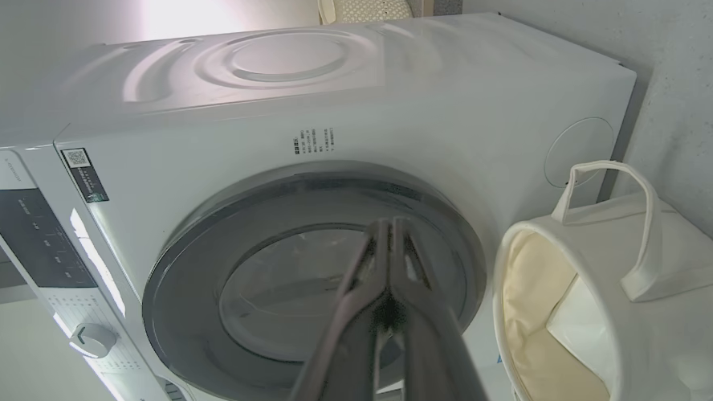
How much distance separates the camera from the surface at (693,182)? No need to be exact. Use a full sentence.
The surface at (693,182) has a depth from the camera of 46 centimeters.
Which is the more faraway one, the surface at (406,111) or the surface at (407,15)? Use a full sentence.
Of the two, the surface at (406,111) and the surface at (407,15), the farther is the surface at (407,15).
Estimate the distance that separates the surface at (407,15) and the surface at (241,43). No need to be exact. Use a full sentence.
A straight line from the surface at (407,15) to the surface at (241,43) would be 57 centimeters long.
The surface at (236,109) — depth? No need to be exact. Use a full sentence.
The surface at (236,109) is at a depth of 44 centimeters.
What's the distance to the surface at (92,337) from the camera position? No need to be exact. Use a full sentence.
The depth of the surface at (92,337) is 56 centimeters.
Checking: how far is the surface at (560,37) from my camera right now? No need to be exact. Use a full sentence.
From the viewpoint of this photo, the surface at (560,37) is 68 centimeters away.
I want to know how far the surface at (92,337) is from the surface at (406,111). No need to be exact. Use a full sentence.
Measured in 3D, the distance from the surface at (92,337) to the surface at (406,111) is 51 centimeters.
